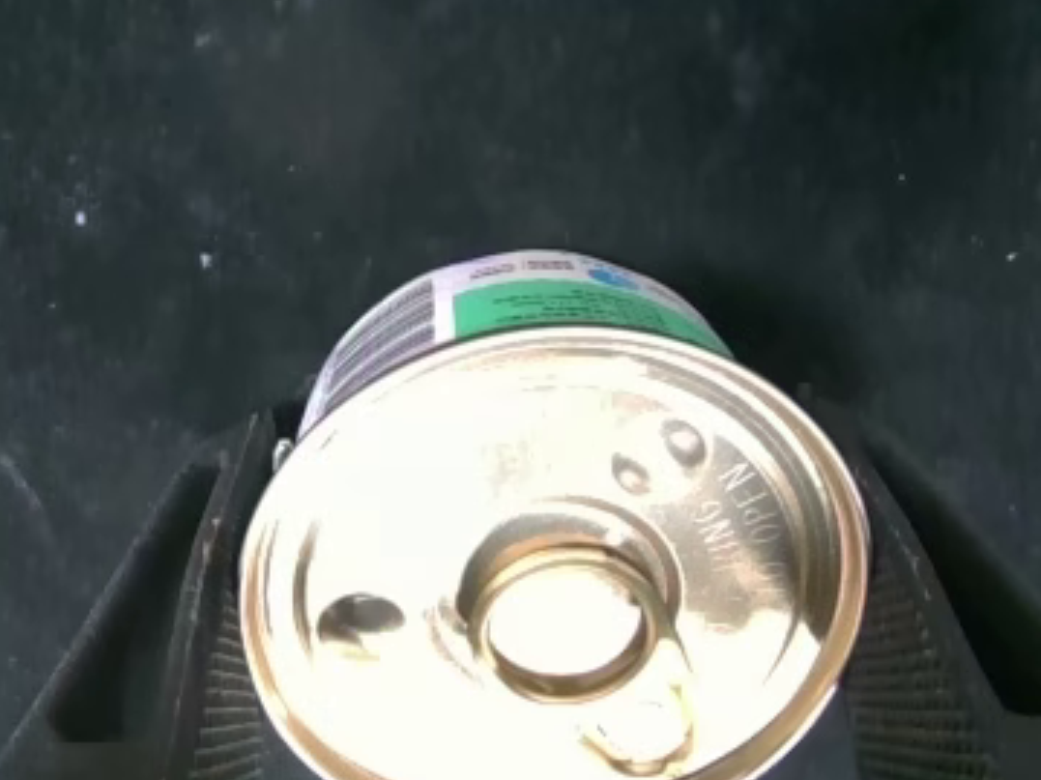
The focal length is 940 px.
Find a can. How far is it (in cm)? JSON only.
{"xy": [552, 552], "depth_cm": 9.2}
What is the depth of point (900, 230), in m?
0.115
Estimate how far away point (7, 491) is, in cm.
12.4
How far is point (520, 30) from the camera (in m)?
0.101
